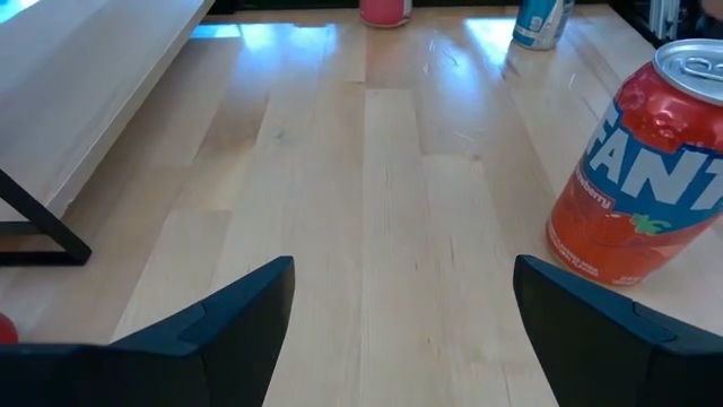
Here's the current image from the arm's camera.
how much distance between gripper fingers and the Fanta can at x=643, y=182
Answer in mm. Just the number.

127

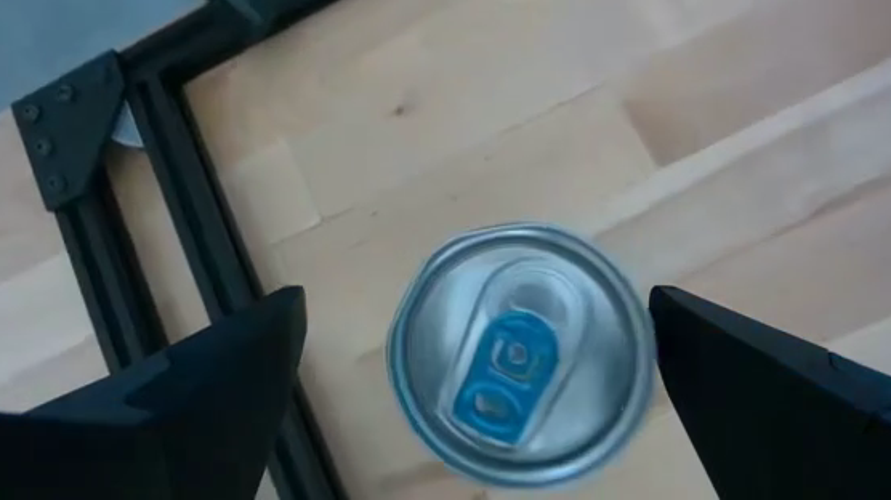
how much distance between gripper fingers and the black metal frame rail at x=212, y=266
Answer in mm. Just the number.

170

